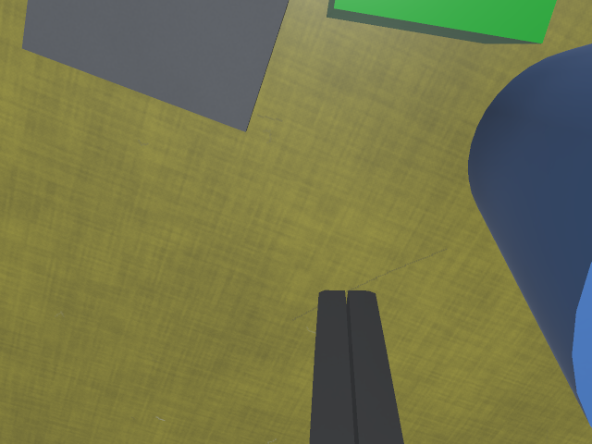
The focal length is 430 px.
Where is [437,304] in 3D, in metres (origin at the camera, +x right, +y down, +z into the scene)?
(0.052, 0.030, 0.154)

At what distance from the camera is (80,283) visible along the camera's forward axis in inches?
6.03

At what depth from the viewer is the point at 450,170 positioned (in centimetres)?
13.5

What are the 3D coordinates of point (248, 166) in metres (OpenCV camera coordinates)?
(-0.015, -0.017, 0.136)

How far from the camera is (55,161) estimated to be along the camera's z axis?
13.6 centimetres

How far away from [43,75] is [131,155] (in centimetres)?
3.2

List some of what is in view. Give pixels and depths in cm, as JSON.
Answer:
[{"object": "cup", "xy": [579, 208], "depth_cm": 6.3}]

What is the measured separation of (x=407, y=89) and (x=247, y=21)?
0.05 meters

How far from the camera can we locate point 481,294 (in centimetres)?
15.3

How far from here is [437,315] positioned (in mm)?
156

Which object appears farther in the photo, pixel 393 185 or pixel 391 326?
pixel 391 326

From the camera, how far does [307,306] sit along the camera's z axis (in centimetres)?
15.6

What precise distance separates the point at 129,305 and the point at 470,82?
13.6cm

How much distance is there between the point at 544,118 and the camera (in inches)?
3.39

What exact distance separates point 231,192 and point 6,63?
73mm

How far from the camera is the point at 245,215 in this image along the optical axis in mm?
142
